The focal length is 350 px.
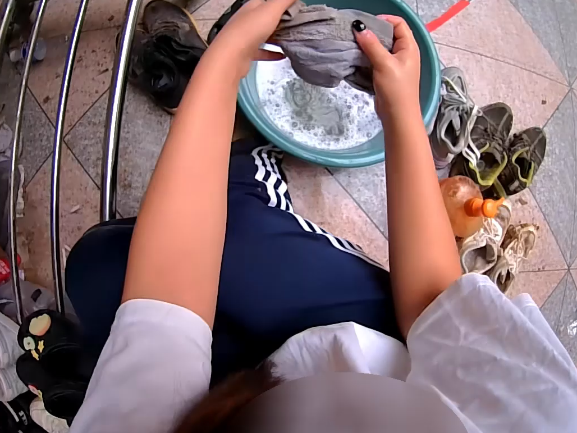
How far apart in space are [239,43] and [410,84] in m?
0.171

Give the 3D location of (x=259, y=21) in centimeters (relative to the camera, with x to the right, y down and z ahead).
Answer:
(-2.5, -17.5, 27.4)

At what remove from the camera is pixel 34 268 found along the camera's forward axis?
2.421 feet

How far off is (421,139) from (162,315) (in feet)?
0.937

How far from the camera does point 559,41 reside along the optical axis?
837 millimetres

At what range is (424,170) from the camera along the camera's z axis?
12.86 inches

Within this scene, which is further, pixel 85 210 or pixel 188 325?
pixel 85 210

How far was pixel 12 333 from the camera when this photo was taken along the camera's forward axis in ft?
1.630

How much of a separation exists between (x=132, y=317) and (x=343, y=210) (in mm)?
620

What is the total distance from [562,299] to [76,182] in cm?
152.6

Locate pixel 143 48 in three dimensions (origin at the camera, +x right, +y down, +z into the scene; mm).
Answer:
(-325, -380, 663)

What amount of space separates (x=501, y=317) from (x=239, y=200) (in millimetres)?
275

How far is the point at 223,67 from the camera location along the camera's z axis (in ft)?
0.885

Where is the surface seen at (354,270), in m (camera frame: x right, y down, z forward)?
(0.077, 0.062, 0.390)

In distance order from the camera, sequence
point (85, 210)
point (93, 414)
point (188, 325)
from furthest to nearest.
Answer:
point (85, 210) > point (188, 325) > point (93, 414)

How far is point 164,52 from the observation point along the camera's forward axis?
65.1 cm

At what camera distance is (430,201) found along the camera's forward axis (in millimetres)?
330

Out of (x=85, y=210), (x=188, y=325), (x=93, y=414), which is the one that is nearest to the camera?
(x=93, y=414)

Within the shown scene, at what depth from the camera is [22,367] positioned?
479 mm

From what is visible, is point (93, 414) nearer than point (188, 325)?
Yes

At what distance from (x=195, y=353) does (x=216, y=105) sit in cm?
19.4

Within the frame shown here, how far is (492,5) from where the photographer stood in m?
0.801

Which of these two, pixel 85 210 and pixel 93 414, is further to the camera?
pixel 85 210
